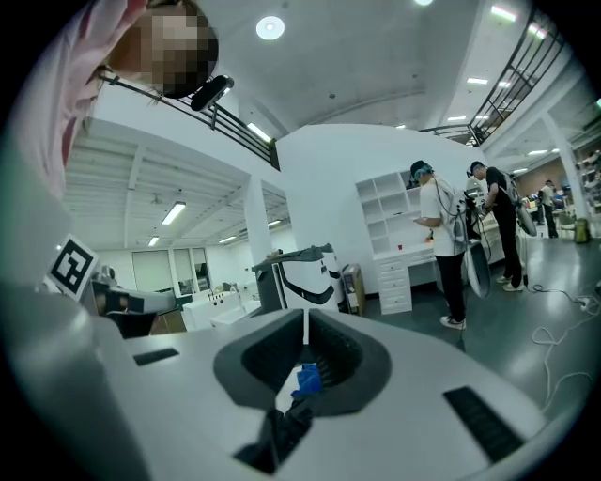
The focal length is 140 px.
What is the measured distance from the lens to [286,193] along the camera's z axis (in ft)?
9.213

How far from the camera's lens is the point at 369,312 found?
68.82 inches

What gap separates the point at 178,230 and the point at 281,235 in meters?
3.611

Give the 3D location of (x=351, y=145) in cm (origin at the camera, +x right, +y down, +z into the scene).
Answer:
(85.2, -168.3, 219.9)

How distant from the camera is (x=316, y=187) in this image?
98.79 inches

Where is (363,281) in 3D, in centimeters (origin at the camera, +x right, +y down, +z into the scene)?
(99.0, 69.6, 219.4)

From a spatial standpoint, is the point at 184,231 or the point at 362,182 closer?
the point at 362,182

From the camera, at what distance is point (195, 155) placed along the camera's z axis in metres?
1.250

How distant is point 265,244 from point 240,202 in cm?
168.2

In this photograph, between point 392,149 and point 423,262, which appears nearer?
point 423,262

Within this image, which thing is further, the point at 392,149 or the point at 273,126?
the point at 273,126

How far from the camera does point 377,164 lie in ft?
6.685

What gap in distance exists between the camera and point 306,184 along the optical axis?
260.2cm

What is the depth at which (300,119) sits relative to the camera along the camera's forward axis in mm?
4567

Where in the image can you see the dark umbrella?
(283, 427)

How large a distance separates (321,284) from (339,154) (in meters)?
2.261

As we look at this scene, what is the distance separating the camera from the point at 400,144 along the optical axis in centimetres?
184.8

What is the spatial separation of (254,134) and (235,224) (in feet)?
10.394
